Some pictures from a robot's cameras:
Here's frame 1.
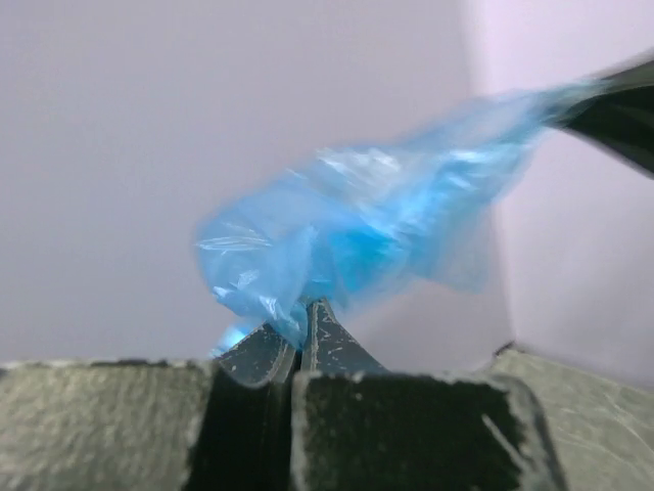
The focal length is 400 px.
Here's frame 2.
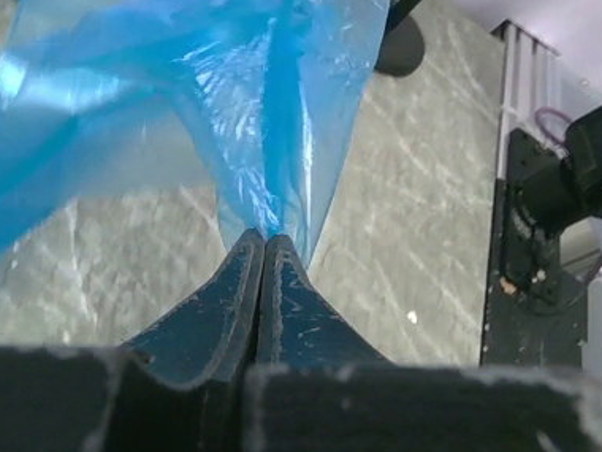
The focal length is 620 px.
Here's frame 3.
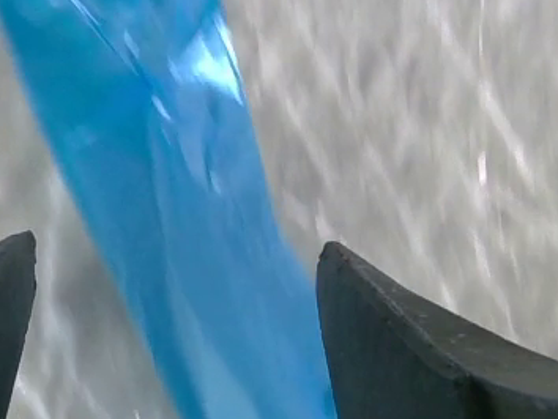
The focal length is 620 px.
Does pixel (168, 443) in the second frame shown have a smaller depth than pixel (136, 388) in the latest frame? Yes.
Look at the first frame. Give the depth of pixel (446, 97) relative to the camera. 68.1 cm.
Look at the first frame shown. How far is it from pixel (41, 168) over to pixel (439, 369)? 74.3 cm.
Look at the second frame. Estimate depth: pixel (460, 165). 63.2 cm.
